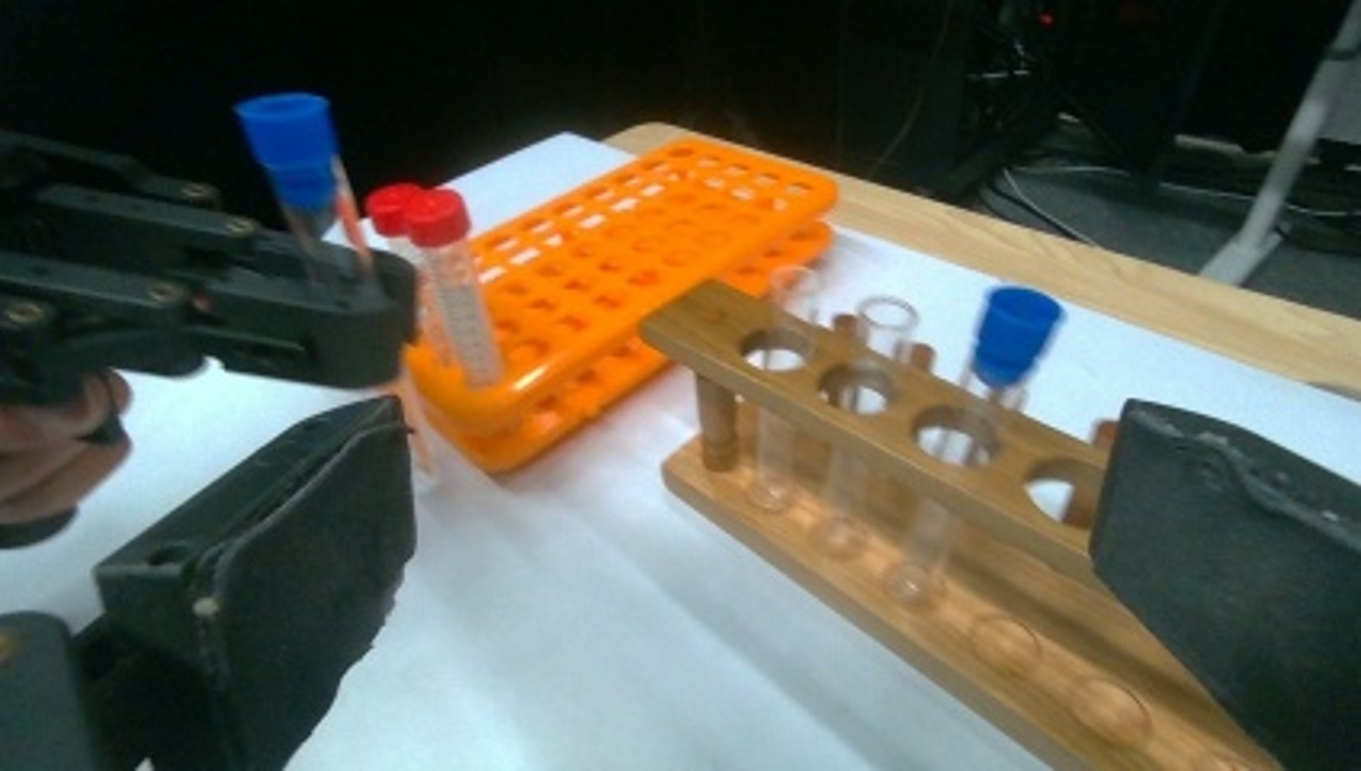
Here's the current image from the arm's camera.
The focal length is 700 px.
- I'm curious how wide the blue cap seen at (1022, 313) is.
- 0.015 m
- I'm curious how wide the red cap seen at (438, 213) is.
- 0.017 m
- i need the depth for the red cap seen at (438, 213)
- 0.224 m
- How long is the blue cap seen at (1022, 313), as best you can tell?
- 0.023 m
